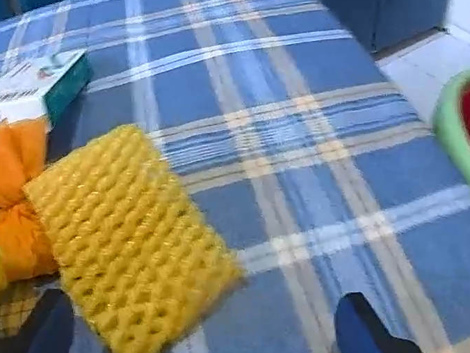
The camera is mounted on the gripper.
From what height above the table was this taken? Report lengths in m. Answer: 0.148 m.
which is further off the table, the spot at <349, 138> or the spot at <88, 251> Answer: The spot at <88, 251>.
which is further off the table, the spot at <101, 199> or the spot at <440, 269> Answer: The spot at <101, 199>.
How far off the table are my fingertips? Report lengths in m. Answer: 0.028 m.
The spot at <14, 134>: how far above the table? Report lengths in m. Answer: 0.042 m.
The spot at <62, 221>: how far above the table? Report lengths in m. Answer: 0.032 m.
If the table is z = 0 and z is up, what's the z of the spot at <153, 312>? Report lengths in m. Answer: 0.015 m.
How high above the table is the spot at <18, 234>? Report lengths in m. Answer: 0.020 m.
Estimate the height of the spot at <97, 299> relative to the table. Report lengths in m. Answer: 0.018 m.
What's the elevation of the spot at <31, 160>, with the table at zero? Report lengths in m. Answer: 0.032 m.
